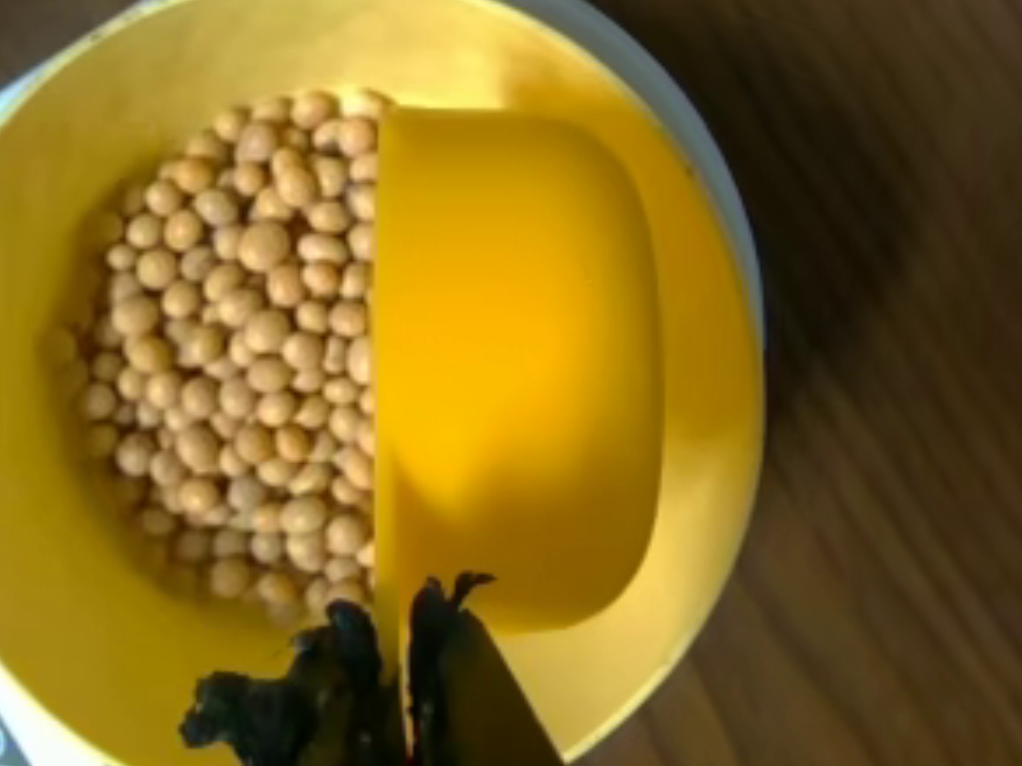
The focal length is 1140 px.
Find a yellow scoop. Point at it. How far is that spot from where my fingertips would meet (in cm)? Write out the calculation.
Where the fingertips would meet: at (357, 718), depth ≈ 9.5 cm
Yellow scoop: at (516, 309), depth ≈ 11.1 cm
Ahead = object depth − fingertip depth = 11.1 − 9.5 = 1.6 cm
Right of the fingertips ≈ 1.5 cm
Down from the fingertips ≈ -3.4 cm
Total distance = √(ahead² + right² + down²) = √(1.6² + 1.5² + (-3.4)²) = 4.0 cm
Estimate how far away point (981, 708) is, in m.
0.238
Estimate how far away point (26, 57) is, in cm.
23.6
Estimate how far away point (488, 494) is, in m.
0.109
